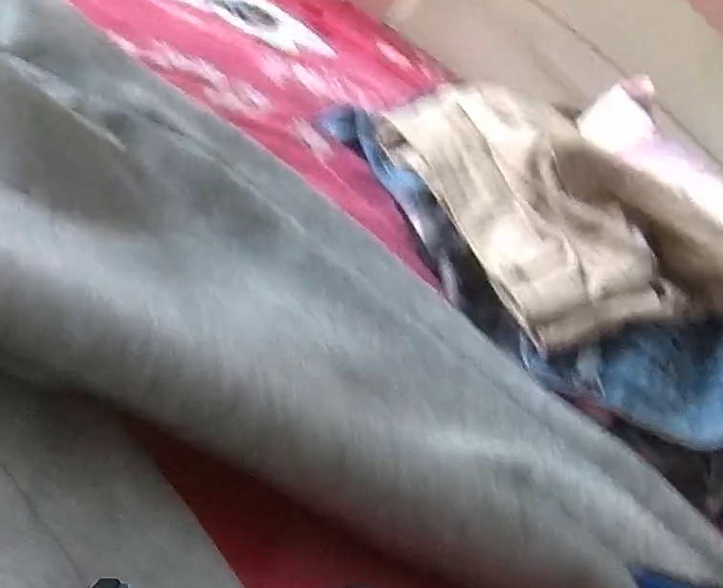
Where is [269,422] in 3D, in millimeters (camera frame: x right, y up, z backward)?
(-25, -35, -191)

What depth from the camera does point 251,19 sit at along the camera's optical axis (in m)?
0.716

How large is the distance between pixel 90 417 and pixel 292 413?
56mm

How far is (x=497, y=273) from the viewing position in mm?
413

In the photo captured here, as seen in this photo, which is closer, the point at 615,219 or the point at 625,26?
the point at 615,219

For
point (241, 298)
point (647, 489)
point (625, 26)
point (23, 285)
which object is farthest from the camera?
point (625, 26)

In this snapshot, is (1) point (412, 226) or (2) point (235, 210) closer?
(2) point (235, 210)

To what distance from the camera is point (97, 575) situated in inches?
5.77

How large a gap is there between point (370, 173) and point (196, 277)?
27.1 cm

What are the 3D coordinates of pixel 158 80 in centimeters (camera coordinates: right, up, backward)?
(-9.2, 10.4, -32.3)

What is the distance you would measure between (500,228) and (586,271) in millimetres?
57

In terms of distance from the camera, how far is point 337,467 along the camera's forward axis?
7.84 inches

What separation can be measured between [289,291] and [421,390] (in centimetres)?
7.2

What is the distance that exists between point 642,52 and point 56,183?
1.080m

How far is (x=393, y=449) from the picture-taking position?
21.4cm

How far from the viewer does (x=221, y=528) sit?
0.190 m

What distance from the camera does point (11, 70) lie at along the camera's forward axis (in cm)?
25.5

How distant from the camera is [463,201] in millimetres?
439

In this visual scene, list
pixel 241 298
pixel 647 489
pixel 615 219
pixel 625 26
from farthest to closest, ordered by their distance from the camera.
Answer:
1. pixel 625 26
2. pixel 615 219
3. pixel 647 489
4. pixel 241 298

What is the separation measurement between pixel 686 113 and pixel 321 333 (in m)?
1.029

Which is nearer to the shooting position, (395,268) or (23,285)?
(23,285)

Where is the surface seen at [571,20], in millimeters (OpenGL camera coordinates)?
(356, 458, -1094)

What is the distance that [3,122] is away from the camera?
0.245 m
